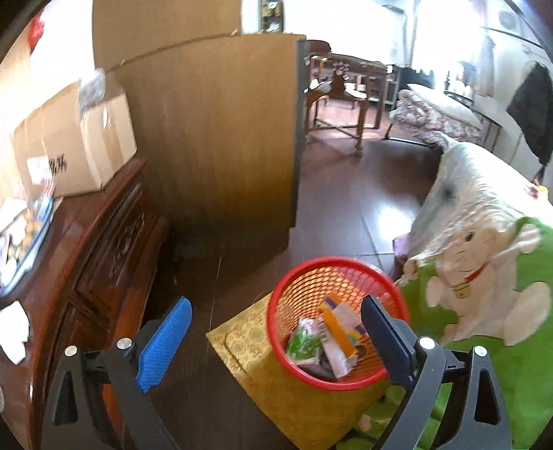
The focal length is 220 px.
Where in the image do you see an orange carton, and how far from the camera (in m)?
(338, 332), 0.325 m

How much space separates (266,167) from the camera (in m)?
0.604

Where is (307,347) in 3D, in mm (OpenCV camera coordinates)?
(53, 206, 324)

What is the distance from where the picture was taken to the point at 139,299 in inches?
17.86

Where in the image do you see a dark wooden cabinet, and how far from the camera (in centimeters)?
[109, 251], 36.7 centimeters

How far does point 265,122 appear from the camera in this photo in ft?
1.681

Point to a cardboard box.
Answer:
(81, 145)

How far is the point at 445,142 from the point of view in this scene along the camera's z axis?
1.015 metres

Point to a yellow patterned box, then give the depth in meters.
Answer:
(248,343), 0.410 meters

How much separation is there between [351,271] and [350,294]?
1.87 inches

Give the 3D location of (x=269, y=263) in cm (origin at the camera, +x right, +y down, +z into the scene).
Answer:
(-2.7, 13.8, 77.3)

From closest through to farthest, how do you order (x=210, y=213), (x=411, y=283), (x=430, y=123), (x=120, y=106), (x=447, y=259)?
1. (x=447, y=259)
2. (x=411, y=283)
3. (x=120, y=106)
4. (x=210, y=213)
5. (x=430, y=123)

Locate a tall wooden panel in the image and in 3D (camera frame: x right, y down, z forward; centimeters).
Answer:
(212, 137), at (-16.8, -23.4, 53.1)

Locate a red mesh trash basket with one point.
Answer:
(297, 275)

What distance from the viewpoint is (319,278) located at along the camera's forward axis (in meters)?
0.372

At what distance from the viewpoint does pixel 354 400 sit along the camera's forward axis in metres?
0.299

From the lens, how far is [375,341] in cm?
8.4

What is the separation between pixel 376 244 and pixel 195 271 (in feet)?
2.374

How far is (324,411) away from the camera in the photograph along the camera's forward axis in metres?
0.294

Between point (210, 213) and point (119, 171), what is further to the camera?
point (210, 213)

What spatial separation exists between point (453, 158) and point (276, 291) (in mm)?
630

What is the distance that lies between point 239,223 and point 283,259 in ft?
0.672
